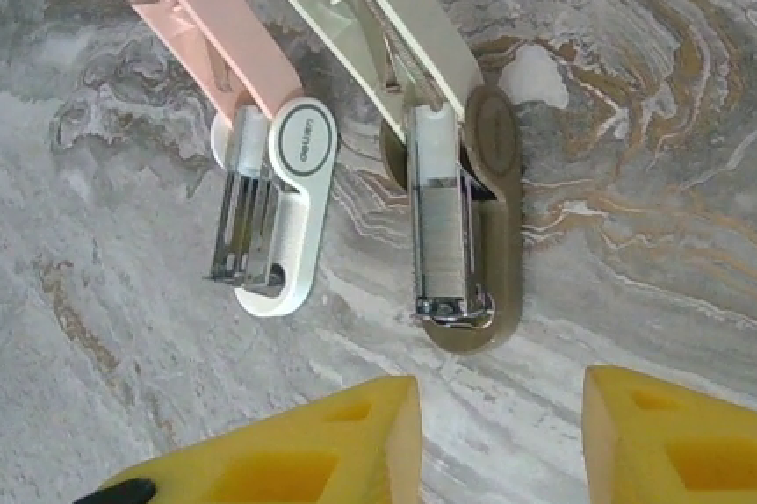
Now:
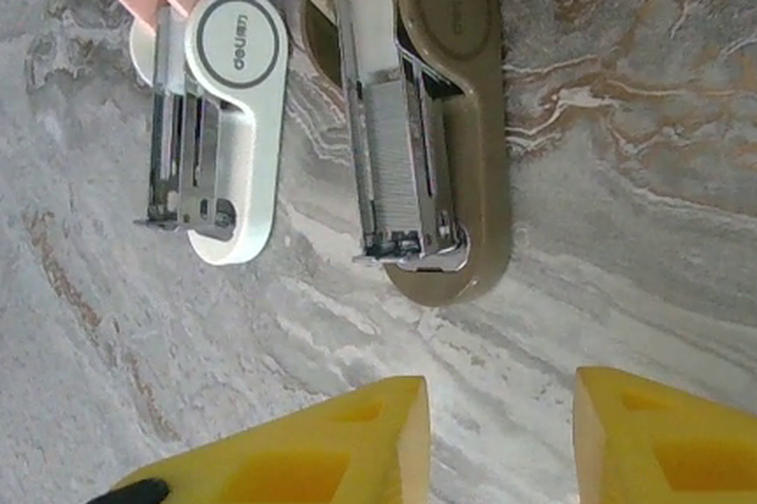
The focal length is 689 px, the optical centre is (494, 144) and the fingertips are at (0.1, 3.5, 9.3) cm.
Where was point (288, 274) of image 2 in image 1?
[324, 327]
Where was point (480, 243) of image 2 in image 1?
[502, 308]
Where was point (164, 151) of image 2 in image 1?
[228, 221]
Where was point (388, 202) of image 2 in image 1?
[436, 275]
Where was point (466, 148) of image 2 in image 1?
[495, 239]
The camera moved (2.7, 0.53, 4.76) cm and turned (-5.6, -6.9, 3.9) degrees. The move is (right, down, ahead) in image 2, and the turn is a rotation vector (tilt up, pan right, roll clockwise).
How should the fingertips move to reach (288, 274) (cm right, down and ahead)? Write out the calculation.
Match in image 1: (324, 327)
Lens distortion: small
Corrected for the turn = (324, 327) rotated by (5.6, 6.9, -3.9) degrees = (422, 261)
Disparity in x = 422 − 288 = 134 px
Pixels from centre = 422 − 494 = -72 px
Depth = (focal length × move right − pixels from centre × move ahead) ÷ disparity = (689 × 2.7 − (-72) × 4.76) ÷ 134 = (1860.3 − (-342.72)) ÷ 134 = 2203.02 ÷ 134 = 16.4 cm
Right of the camera = (x − centre x) × depth ÷ focal length = (288 − 494) × 16.4 ÷ 689 = -4.9 cm
Down from the camera = (y − centre y) × depth ÷ focal length = (274 − 144) × 16.4 ÷ 689 = 3.1 cm
Offset = (right, down, depth) − fingertips = (-4.9, 3.1, 16.4) − (0.1, 3.5, 9.3) = (-5.0, -0.4, 7.1) cm
Is that point where the fingertips would close? no
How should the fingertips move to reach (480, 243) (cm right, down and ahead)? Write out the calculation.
Match in image 1: (502, 308)
Lens distortion: small
Corrected for the turn = (502, 308) rotated by (5.6, 6.9, -3.9) degrees = (593, 236)
Disparity in x = 593 − 480 = 113 px
Pixels from centre = 593 − 494 = 99 px
Depth = (focal length × move right − pixels from centre × move ahead) ÷ disparity = (689 × 2.7 − 99 × 4.76) ÷ 113 = (1860.3 − 471.24) ÷ 113 = 1389.06 ÷ 113 = 12.3 cm
Right of the camera = (x − centre x) × depth ÷ focal length = (480 − 494) × 12.3 ÷ 689 = -0.2 cm
Down from the camera = (y − centre y) × depth ÷ focal length = (243 − 144) × 12.3 ÷ 689 = 1.8 cm
Offset = (right, down, depth) − fingertips = (-0.2, 1.8, 12.3) − (0.1, 3.5, 9.3) = (-0.3, -1.7, 3.0) cm
Is that point where the fingertips would close? no
